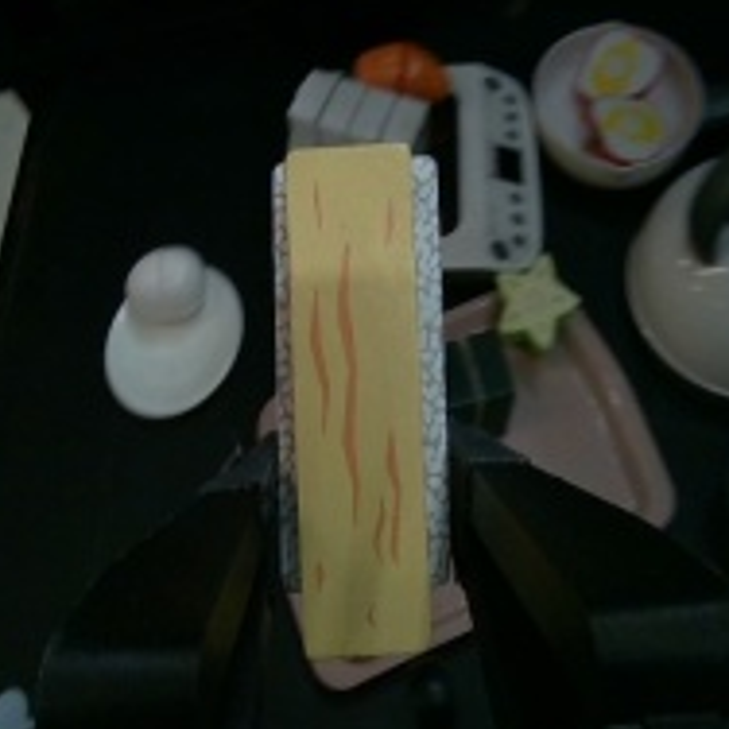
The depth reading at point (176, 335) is forty-seven centimetres.
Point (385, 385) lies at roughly ten centimetres from the camera.
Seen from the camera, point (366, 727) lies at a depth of thirty-six centimetres.
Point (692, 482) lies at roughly forty-one centimetres from the camera.
